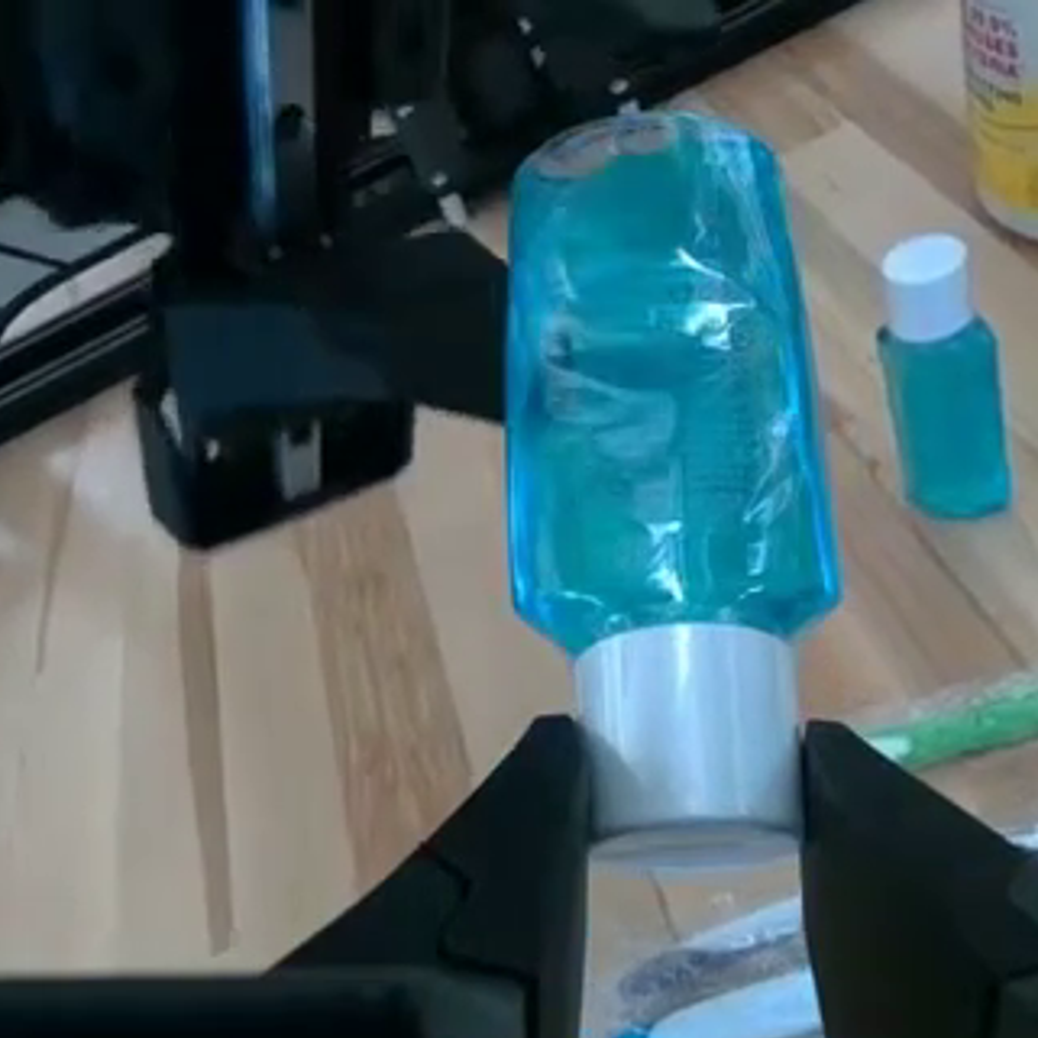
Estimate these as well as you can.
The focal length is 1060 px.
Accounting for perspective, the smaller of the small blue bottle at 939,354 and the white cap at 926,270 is the white cap.
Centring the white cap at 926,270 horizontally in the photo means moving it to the left.
